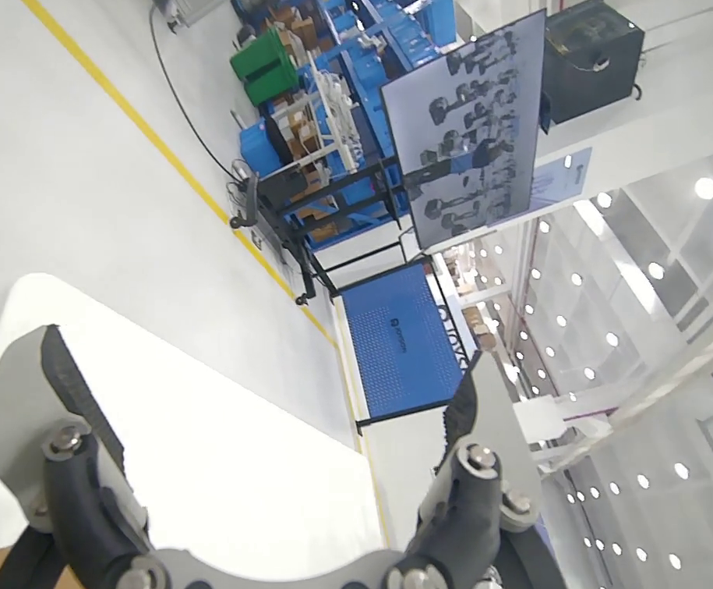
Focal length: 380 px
The distance from the camera to point (409, 511) is 308 cm.
The distance from the camera to point (284, 3) minus the distance to the dark screen at (476, 131) comes out to 249 cm.
Measured in 3D, the distance from the pale sign at (562, 177) to the dark screen at (476, 131) is 156 cm.
The picture puts the pale sign at (562, 177) at a depth of 353 cm.
From the viewpoint of this photo, the blue panel at (406, 343) is 390 cm away.
Seen from the camera, point (321, 53) lies further off than point (563, 81) by about 122 cm.
